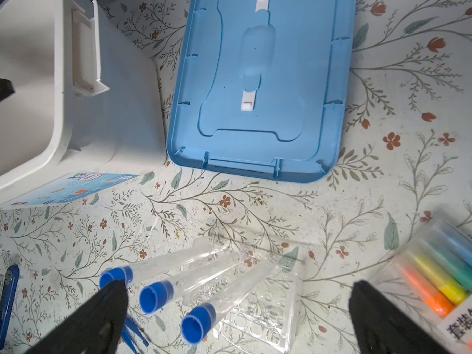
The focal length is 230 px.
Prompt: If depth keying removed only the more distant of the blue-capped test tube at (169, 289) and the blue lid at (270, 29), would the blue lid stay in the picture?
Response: no

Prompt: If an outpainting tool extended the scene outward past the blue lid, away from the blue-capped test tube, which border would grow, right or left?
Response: right

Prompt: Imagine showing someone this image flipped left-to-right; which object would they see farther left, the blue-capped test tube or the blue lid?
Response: the blue lid

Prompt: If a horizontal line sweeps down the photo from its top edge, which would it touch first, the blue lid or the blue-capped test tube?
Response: the blue lid

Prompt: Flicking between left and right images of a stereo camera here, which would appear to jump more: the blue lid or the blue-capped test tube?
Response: the blue-capped test tube

